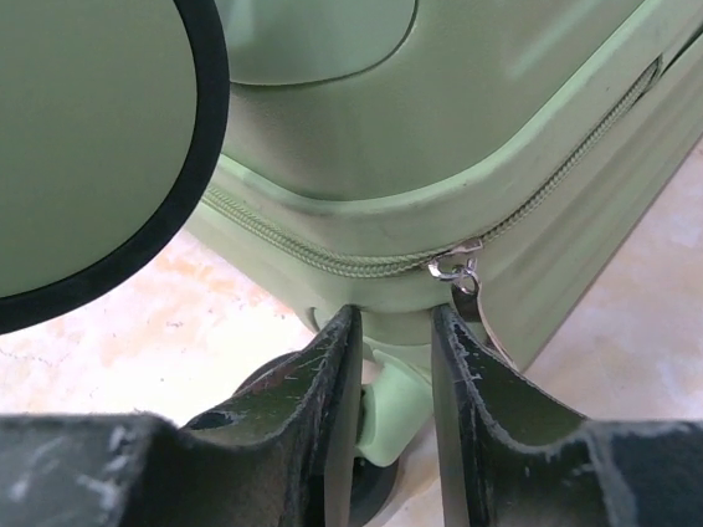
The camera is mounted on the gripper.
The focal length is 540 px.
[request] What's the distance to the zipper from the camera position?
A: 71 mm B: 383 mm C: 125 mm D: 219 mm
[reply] C
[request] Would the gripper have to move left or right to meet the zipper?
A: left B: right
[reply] A
